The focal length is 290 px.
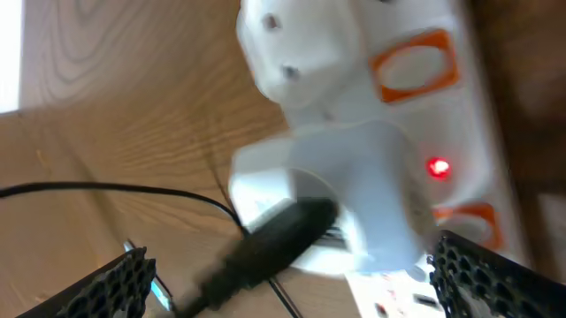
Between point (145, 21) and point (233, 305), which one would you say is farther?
point (233, 305)

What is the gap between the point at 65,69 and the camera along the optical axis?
15.48 inches

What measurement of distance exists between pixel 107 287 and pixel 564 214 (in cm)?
14.1

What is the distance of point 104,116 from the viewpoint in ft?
1.175

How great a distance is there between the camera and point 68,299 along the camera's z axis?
0.066m

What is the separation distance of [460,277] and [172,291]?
19.36 inches

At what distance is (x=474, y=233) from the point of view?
9.2 cm

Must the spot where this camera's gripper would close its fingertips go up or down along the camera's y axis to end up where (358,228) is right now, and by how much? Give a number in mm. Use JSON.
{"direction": "up", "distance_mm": 17}

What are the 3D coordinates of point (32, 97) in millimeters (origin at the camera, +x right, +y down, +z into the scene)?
(-558, -135, 639)

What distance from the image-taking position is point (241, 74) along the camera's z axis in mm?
166

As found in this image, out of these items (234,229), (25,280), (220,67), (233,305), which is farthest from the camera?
(25,280)

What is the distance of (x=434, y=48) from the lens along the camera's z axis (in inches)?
3.15

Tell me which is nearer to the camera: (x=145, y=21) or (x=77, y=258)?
(x=145, y=21)

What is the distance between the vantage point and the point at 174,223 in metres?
0.341

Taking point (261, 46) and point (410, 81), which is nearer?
point (410, 81)

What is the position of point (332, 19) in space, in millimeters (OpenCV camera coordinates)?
(16, -43, 89)

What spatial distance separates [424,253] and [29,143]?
1.242 metres

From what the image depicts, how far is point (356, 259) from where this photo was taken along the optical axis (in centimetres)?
7.8

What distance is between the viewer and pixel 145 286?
9.5 cm

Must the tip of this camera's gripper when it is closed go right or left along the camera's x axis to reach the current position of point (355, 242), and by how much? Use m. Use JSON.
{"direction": "right", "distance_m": 0.020}

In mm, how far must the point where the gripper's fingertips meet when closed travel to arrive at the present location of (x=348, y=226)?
31

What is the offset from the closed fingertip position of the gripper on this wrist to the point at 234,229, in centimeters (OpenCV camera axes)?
(-3.9, 2.6, 15.1)

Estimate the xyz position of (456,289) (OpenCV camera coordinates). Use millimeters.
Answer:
(51, 38, 82)

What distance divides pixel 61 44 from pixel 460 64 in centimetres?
44.9

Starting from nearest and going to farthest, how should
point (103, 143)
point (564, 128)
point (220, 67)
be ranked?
point (564, 128) < point (220, 67) < point (103, 143)

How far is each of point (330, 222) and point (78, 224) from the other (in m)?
1.197

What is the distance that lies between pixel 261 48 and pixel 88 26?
0.878ft
